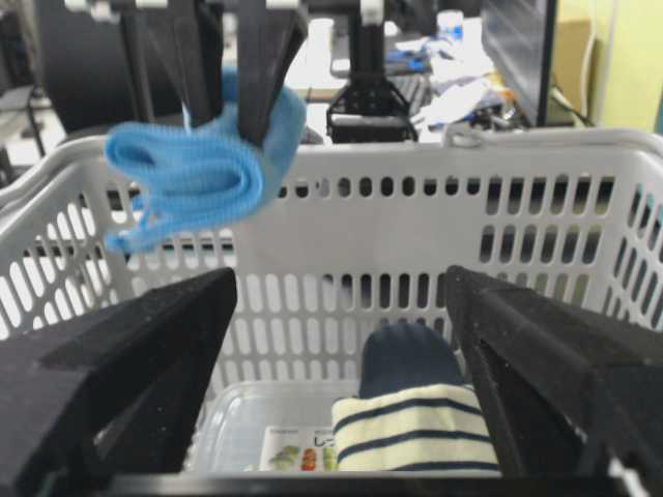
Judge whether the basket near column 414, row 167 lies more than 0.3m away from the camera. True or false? true
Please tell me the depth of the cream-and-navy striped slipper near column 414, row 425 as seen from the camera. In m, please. ~0.335m
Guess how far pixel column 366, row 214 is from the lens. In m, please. ~0.432m
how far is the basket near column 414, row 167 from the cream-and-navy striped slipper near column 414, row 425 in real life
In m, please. ~0.160m
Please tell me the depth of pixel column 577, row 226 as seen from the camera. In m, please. ~0.437m
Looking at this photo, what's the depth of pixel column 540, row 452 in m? ~0.117m
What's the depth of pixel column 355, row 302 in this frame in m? ~0.452m
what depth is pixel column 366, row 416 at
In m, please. ~0.343m
